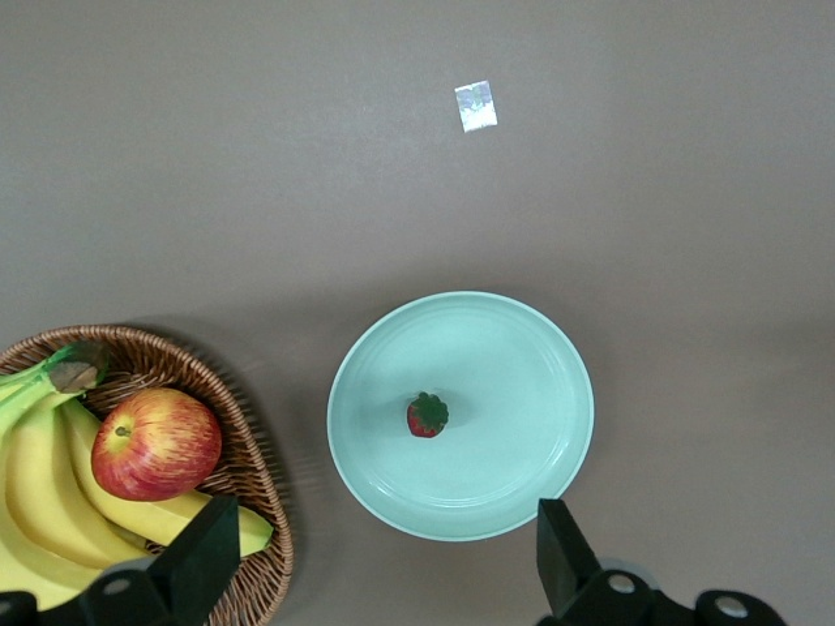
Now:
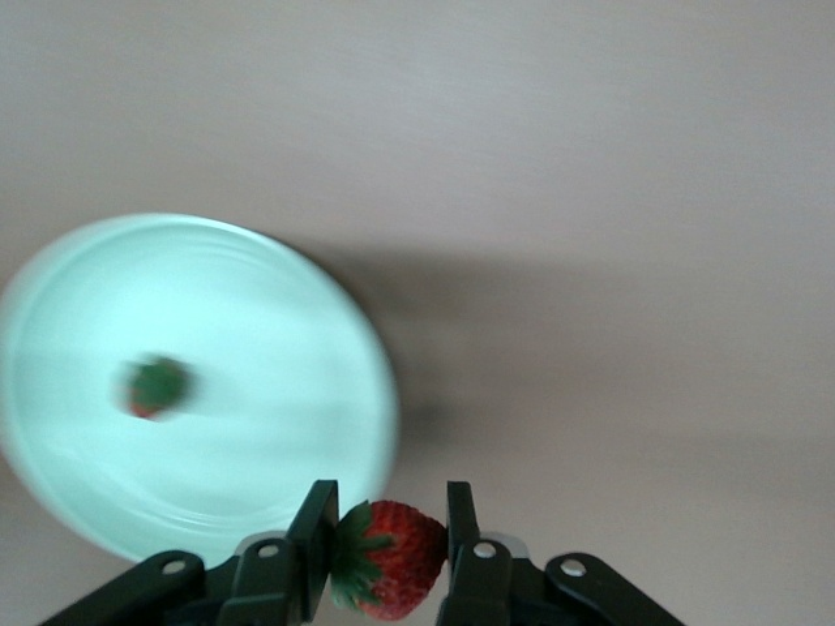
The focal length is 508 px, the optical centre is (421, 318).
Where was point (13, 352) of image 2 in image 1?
[329, 419]
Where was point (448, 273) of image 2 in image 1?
[595, 282]
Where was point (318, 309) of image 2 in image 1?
[522, 330]
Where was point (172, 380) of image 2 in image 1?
[435, 407]
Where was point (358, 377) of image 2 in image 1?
[559, 367]
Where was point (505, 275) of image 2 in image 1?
[632, 273]
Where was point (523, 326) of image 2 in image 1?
[652, 302]
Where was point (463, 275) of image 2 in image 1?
[605, 281]
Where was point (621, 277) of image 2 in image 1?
[708, 251]
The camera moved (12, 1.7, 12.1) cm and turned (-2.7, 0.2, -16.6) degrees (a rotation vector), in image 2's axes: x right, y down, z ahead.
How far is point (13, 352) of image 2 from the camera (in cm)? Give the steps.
Match in image 1: (329, 419)
Lens distortion: small
Corrected for the turn = (329, 419) rotated by (2.7, -0.2, 16.6) degrees = (306, 364)
Shift in x = 306 - 13 = 293 px
Pixels from centre = 306 - 421 = -115 px
Depth = (focal length * move right - pixels from centre * move ahead) / shift = (508 * 12 - (-115) * 12.1) / 293 = (6096 - (-1391.5)) / 293 = 7487.5 / 293 = 25.6 cm
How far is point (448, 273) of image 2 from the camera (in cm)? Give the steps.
Match in image 1: (595, 282)
Lens distortion: small
Corrected for the turn = (595, 282) rotated by (2.7, -0.2, 16.6) degrees = (600, 309)
Shift in x = 600 - 448 = 152 px
Pixels from centre = 600 - 421 = 179 px
Depth = (focal length * move right - pixels from centre * move ahead) / shift = (508 * 12 - 179 * 12.1) / 152 = (6096 - 2165.9) / 152 = 3930.1 / 152 = 25.9 cm
